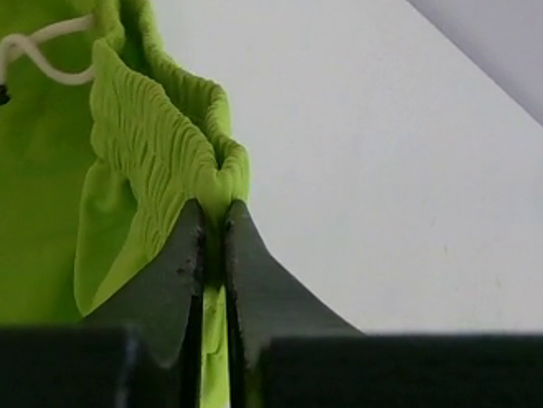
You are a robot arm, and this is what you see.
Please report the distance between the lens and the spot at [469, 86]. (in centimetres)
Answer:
74.8 cm
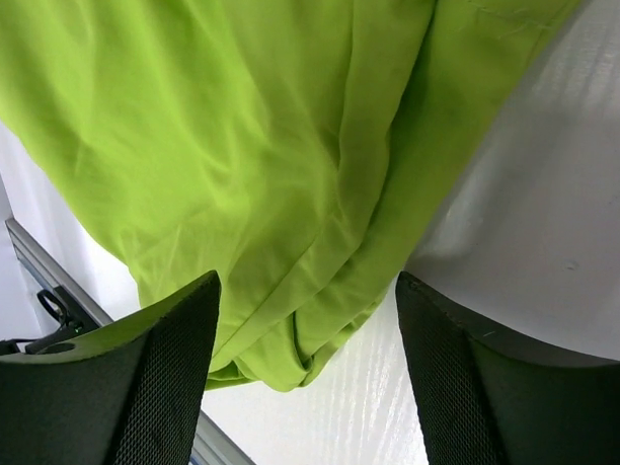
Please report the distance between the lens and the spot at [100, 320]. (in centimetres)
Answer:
42.1 cm
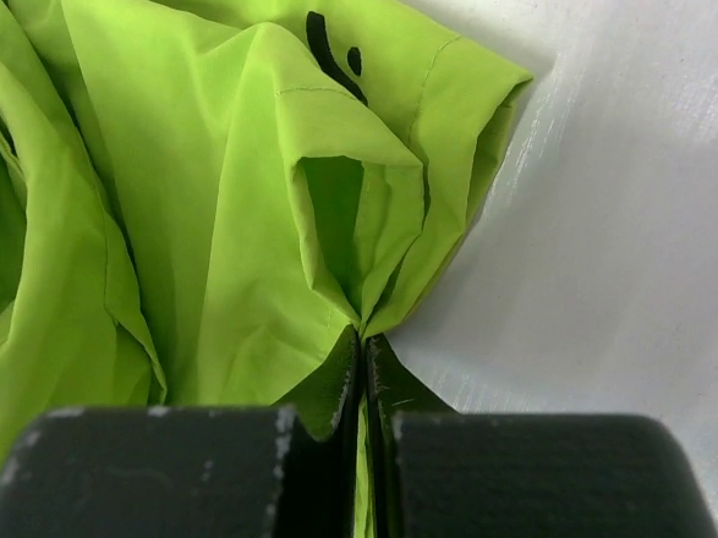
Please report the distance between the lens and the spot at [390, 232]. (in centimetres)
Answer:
13.0 cm
